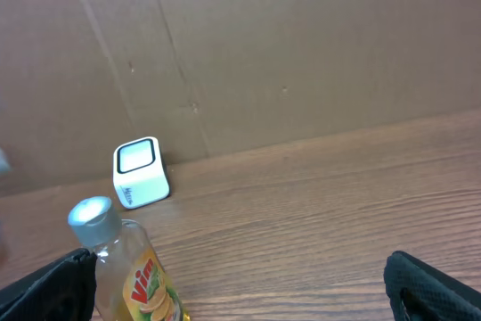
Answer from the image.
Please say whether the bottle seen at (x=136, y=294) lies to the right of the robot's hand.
No
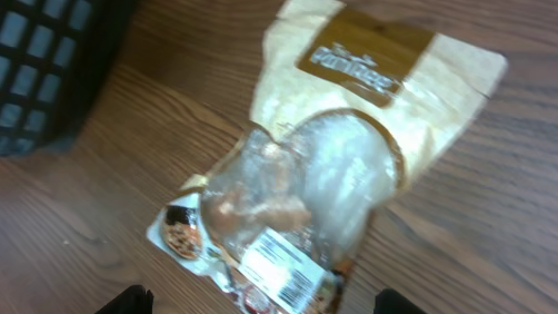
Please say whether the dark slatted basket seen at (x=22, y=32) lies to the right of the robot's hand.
No
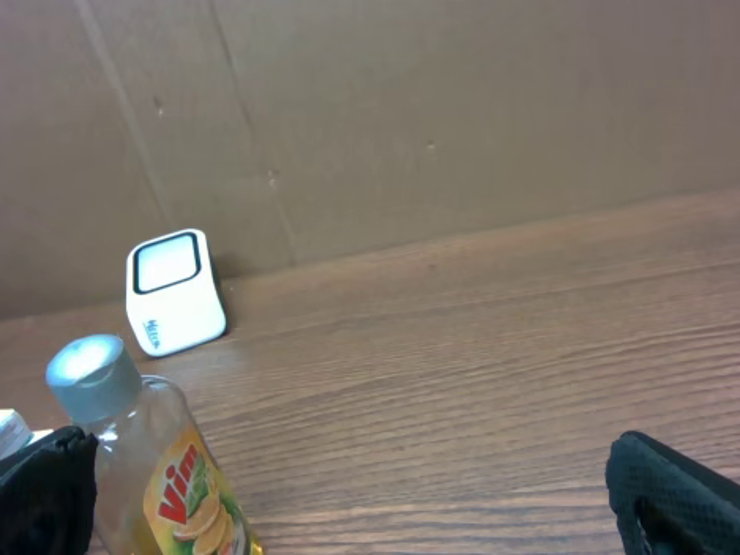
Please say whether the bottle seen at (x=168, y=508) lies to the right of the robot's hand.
No
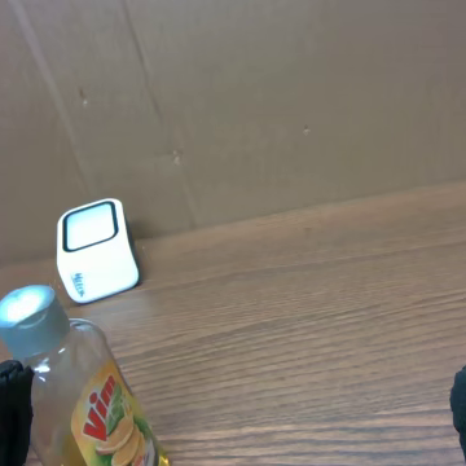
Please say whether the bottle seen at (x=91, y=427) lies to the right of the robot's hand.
No
